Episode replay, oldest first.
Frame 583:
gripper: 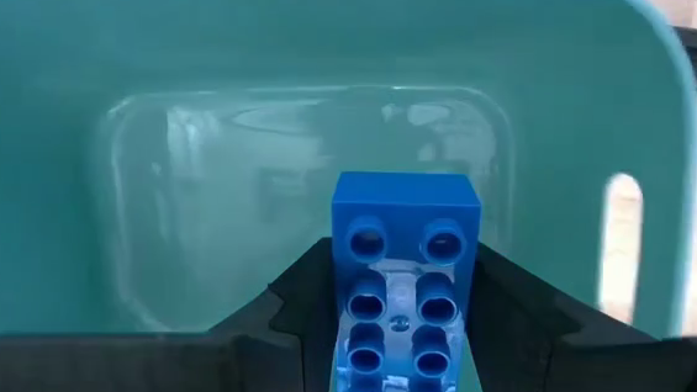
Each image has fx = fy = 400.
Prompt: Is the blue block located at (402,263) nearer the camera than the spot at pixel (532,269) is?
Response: Yes

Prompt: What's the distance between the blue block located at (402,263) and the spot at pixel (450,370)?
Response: 32 mm

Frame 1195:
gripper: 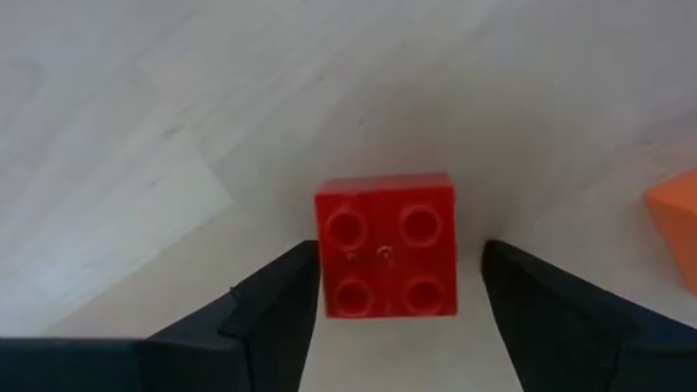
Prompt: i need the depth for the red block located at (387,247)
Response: 90 mm

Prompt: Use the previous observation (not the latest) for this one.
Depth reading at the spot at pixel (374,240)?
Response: 87 mm

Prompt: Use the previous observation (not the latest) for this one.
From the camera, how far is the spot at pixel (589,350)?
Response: 53 mm

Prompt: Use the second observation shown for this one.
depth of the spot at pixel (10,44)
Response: 112 mm

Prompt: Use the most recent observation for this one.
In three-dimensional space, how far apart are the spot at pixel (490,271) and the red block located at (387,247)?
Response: 28 mm

